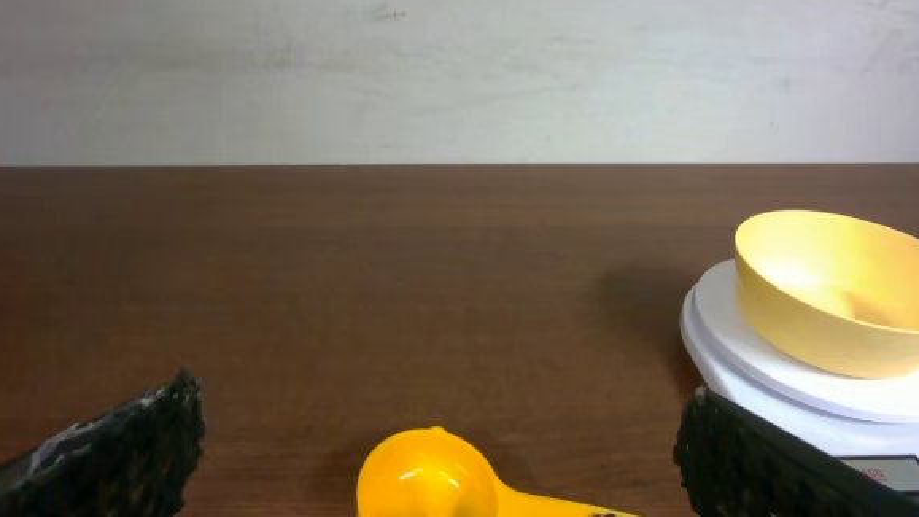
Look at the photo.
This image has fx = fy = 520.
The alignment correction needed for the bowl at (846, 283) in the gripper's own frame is 259 millimetres to the right and 105 millimetres down.
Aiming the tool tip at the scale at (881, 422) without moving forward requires 227 millimetres to the right and 135 millimetres down.
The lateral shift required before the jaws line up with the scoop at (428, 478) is 9 millimetres to the left.
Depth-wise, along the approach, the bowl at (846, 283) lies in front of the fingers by 214 millimetres.
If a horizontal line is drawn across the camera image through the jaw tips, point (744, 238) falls above it.
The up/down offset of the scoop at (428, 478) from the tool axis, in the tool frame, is 144 millimetres down.
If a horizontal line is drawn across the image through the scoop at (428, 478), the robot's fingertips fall above it.
